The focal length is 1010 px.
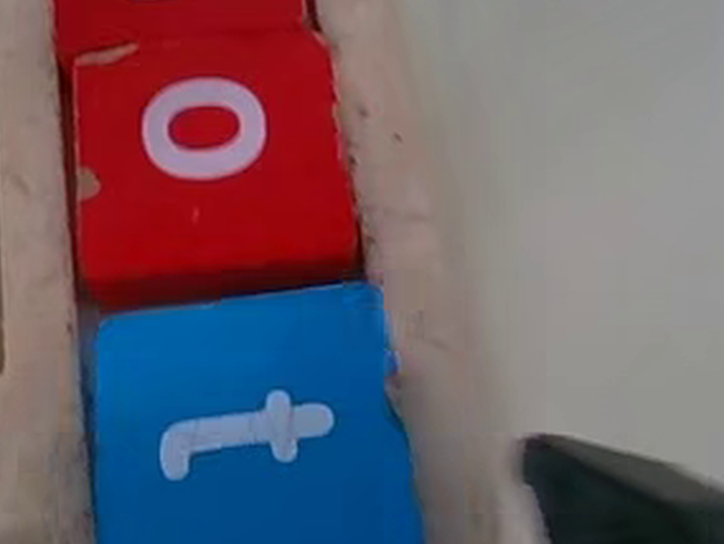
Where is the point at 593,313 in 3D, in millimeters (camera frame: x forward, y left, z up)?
(135, -29, -6)

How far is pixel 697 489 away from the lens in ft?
0.274

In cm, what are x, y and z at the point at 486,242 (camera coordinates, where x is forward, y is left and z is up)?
(14.1, -1.6, 0.4)

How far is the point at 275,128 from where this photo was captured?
0.116m

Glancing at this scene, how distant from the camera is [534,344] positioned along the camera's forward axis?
0.437 ft

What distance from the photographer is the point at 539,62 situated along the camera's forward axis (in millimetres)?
156

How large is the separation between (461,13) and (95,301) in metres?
0.079

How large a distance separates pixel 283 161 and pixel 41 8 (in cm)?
4.3

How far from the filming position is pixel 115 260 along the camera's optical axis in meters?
0.107

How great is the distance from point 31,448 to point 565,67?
0.095 meters

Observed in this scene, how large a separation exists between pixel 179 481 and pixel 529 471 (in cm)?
3.4

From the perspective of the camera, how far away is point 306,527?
0.094m

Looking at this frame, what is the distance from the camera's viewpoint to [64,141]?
0.123 m

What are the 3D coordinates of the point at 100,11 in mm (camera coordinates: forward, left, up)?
(124, 32, 32)

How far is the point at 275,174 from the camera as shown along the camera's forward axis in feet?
0.372

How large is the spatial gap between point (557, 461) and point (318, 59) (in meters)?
0.056

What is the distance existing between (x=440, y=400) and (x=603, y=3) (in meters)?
0.077

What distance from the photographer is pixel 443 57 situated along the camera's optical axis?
0.156 metres
